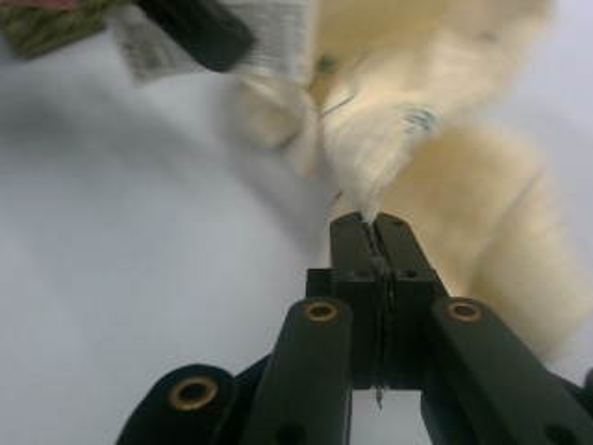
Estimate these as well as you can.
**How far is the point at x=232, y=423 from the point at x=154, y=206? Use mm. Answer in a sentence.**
Taking depth into account, the point at x=232, y=423 and the point at x=154, y=206 are 172mm apart.

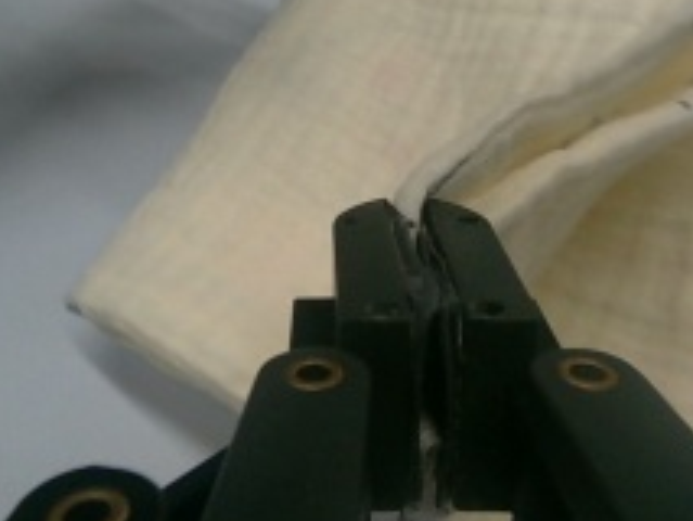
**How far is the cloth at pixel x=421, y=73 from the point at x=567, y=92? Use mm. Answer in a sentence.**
Taking depth into account, the cloth at pixel x=421, y=73 and the point at x=567, y=92 are 57mm apart.

